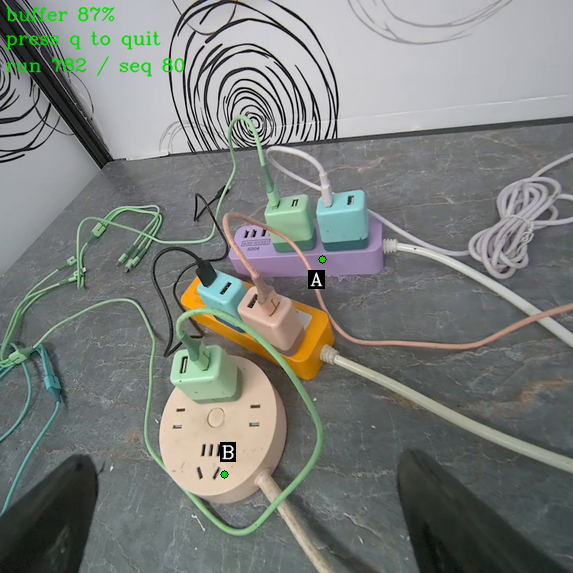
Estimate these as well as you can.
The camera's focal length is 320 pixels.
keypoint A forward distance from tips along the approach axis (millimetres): 229
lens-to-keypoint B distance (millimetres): 226
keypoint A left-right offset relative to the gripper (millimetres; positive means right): +79
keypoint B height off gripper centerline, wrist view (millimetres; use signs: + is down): +127
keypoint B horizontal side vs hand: left
